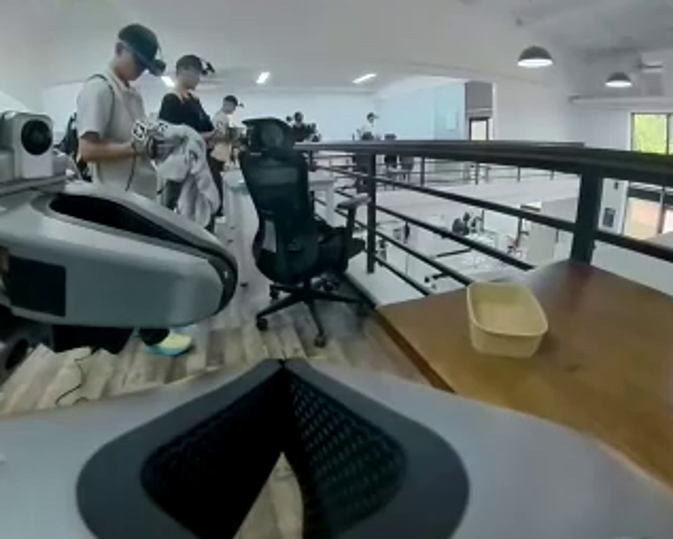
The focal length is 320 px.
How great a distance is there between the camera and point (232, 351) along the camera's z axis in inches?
62.18

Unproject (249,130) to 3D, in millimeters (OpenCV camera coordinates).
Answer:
(-376, -606, 1275)

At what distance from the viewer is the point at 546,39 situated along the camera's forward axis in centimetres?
443.8

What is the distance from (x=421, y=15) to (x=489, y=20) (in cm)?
130.1

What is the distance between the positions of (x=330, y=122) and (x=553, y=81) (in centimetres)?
446.5

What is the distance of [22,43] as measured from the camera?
219.0cm

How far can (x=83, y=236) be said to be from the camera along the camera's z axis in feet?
0.28

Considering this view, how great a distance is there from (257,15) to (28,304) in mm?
4598

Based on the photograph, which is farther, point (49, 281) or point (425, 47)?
point (425, 47)

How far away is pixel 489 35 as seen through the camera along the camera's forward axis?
163.66 inches

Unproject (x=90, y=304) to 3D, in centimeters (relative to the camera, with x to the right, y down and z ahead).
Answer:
(-8.0, 1.5, 8.9)

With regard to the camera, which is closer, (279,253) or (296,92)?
(279,253)

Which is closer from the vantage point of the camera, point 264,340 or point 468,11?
point 264,340

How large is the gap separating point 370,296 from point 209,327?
96.7 cm

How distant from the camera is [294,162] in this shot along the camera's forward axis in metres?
1.30

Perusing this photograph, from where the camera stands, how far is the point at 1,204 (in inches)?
3.21

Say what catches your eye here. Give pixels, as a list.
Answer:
- metal railing [637, 168]

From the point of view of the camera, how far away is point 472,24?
4.00m
